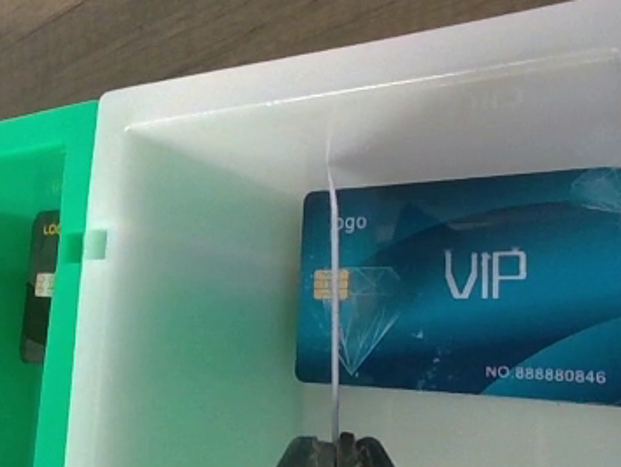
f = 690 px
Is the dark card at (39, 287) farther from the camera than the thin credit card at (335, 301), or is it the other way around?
The dark card is further.

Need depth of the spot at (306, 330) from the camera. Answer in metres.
0.19 m or so.

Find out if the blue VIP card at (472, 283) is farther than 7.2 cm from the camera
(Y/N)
Y

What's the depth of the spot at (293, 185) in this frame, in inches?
It's 7 in away.

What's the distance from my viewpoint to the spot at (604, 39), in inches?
It's 4 in away.

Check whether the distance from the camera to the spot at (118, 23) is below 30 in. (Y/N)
Y

